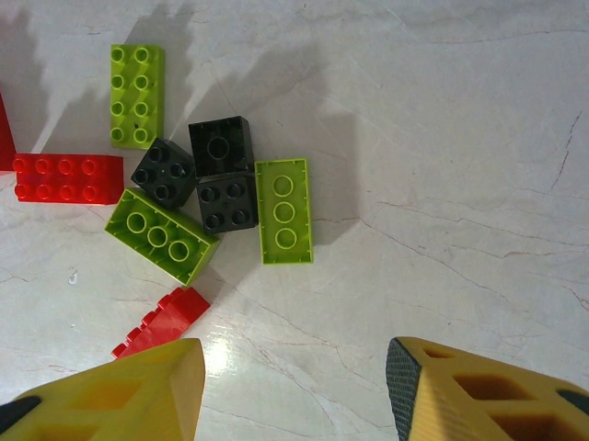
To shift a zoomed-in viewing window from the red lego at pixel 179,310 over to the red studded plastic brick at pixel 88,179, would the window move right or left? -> left
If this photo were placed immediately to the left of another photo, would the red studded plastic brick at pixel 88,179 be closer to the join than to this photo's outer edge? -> no
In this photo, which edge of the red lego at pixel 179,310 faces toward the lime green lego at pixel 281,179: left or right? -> right
